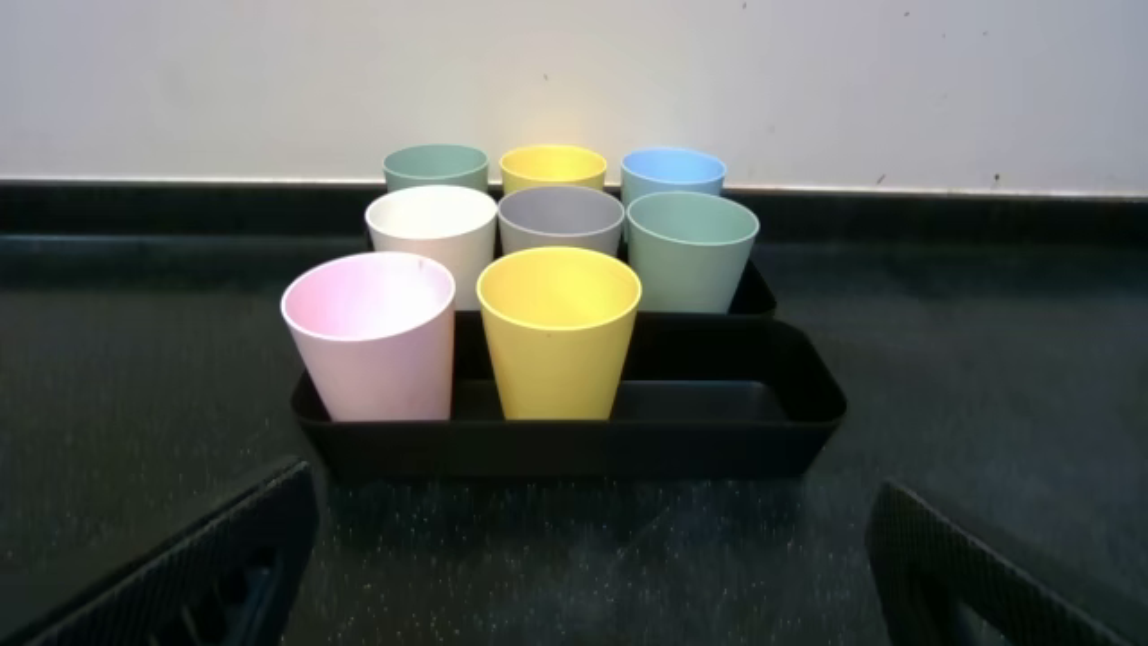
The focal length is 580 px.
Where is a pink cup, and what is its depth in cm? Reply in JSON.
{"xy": [368, 305], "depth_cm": 29.7}
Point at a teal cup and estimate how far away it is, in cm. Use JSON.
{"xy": [691, 226], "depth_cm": 39.8}
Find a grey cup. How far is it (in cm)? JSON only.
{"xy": [551, 216], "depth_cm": 38.7}
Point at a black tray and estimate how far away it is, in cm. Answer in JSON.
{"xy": [730, 401], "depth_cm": 34.6}
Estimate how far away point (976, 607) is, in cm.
7.2
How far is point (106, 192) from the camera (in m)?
0.508
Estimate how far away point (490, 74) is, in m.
0.462
